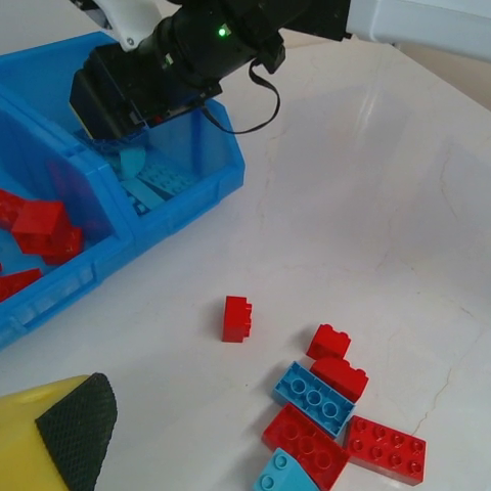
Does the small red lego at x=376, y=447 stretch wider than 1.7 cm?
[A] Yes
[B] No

[A] Yes

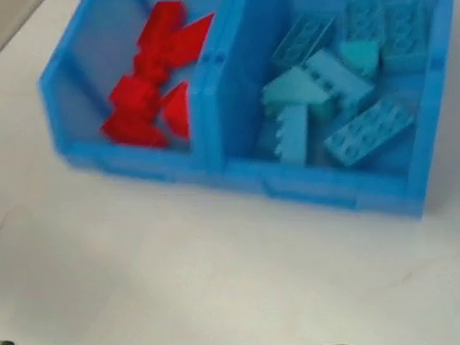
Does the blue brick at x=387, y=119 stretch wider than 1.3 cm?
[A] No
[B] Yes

[B] Yes

